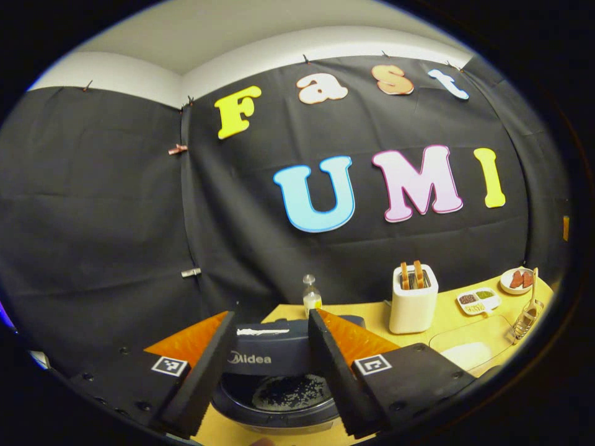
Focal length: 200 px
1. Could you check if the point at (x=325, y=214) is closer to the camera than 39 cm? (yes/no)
no
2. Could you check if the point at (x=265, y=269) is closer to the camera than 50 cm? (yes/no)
no
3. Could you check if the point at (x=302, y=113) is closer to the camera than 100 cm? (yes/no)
yes
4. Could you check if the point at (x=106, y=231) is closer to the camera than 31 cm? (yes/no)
no
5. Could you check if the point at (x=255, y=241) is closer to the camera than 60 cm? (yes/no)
no
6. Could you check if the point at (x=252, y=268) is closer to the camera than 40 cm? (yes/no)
no
